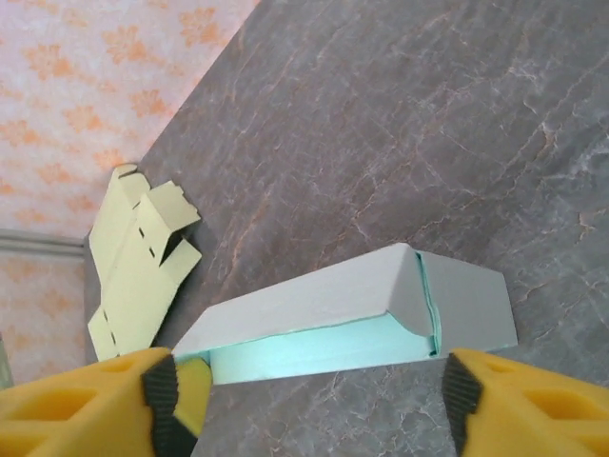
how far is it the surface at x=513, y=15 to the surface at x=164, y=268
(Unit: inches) Around 16.3 inches, point to point.
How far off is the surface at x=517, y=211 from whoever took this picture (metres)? Approximately 0.216 metres.
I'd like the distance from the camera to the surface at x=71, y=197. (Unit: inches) The depth is 26.5 inches.
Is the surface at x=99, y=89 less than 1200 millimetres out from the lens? yes
